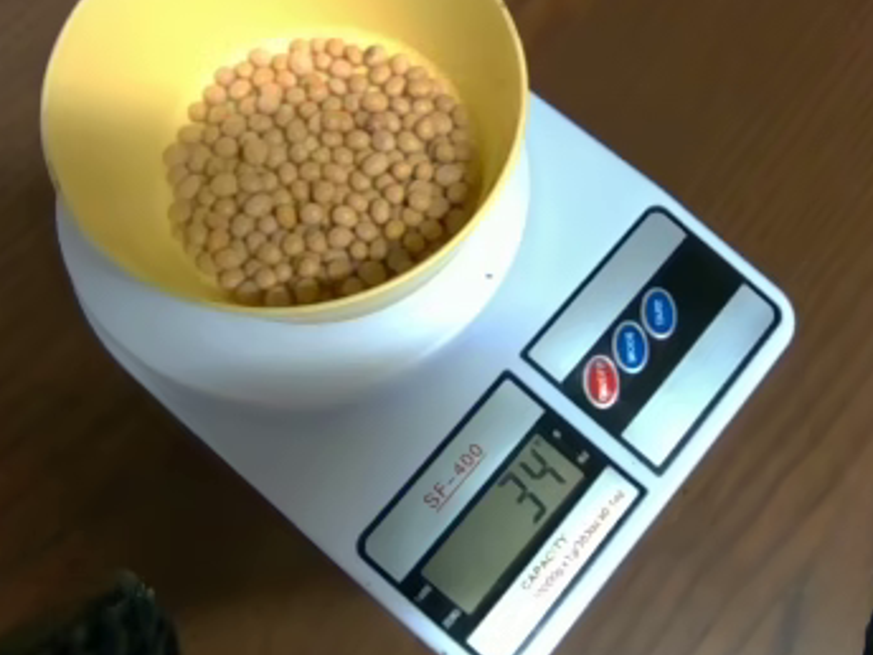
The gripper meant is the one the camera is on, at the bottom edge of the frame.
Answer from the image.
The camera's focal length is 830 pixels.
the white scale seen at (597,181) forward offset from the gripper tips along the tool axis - 19.1 centimetres
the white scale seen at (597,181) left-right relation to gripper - right
